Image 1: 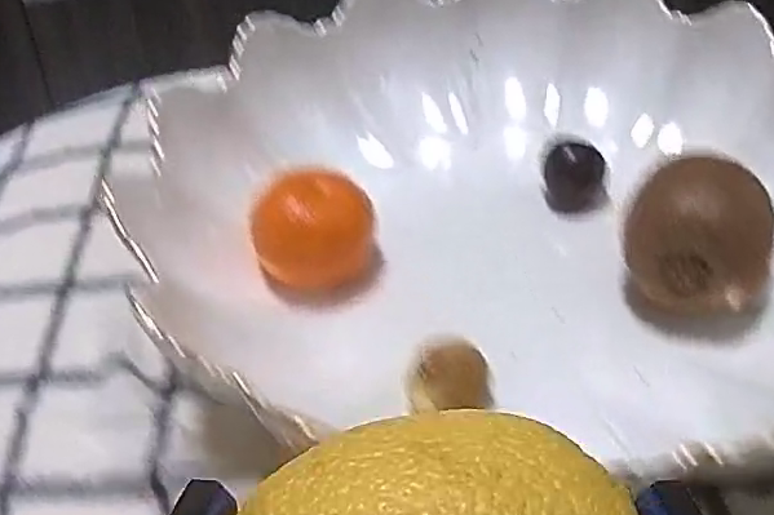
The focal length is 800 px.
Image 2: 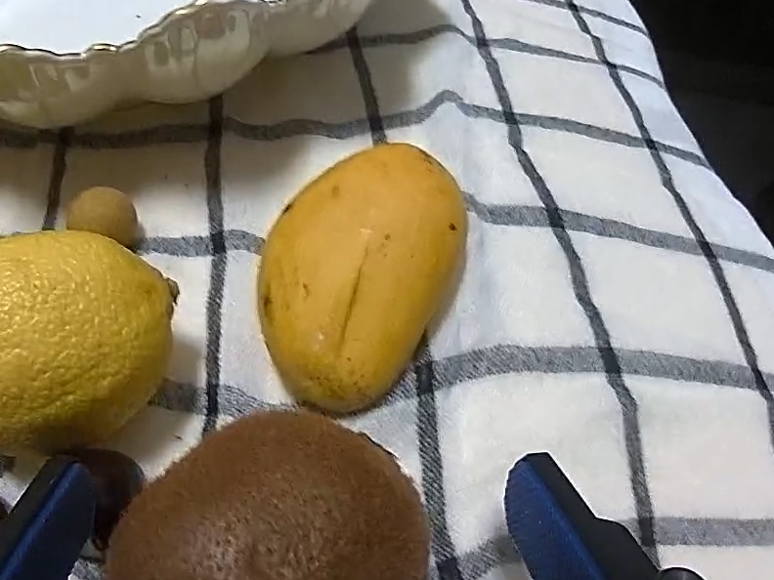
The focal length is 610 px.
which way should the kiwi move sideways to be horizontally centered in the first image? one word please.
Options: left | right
left
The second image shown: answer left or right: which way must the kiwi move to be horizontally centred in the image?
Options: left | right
right
